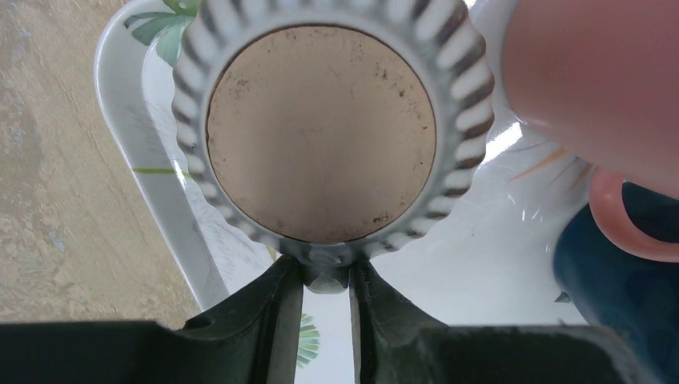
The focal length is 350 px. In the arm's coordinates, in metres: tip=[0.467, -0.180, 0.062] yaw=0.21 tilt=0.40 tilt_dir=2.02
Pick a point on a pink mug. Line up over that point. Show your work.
Pink mug: pixel (590, 51)
Where the gripper would land: (326, 251)
Offset right in the picture ≈ 0.076 m
Offset up in the picture ≈ 0.083 m
Picture right, in the arm's axes = (cos(yaw), sin(yaw)) = (cos(0.21), sin(0.21)) = (0.978, 0.208)
Picture up, in the arm's axes = (-sin(yaw), cos(yaw)) = (-0.208, 0.978)
Move = offset right * picture right + offset up * picture up = 0.076 * (0.978, 0.208) + 0.083 * (-0.208, 0.978) = (0.057, 0.097) m
Target = tip + move = (0.467, -0.180) + (0.057, 0.097) = (0.524, -0.083) m
Length of the move = sqrt(0.057^2 + 0.097^2) = 0.113 m
Lined up already (within 0.02 m)? 0.113 >= 0.02, so no
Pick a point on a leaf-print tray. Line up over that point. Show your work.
Leaf-print tray: pixel (472, 272)
Where the gripper would land: (326, 251)
Offset right in the picture ≈ 0.080 m
Offset up in the picture ≈ -0.038 m
Picture right, in the arm's axes = (cos(yaw), sin(yaw)) = (cos(0.21), sin(0.21)) = (0.978, 0.208)
Picture up, in the arm's axes = (-sin(yaw), cos(yaw)) = (-0.208, 0.978)
Move = offset right * picture right + offset up * picture up = 0.080 * (0.978, 0.208) + (-0.038) * (-0.208, 0.978) = (0.086, -0.021) m
Target = tip + move = (0.467, -0.180) + (0.086, -0.021) = (0.553, -0.201) m
Length of the move = sqrt(0.086^2 + (-0.021)^2) = 0.089 m
Lined up already (within 0.02 m)? 0.089 >= 0.02, so no
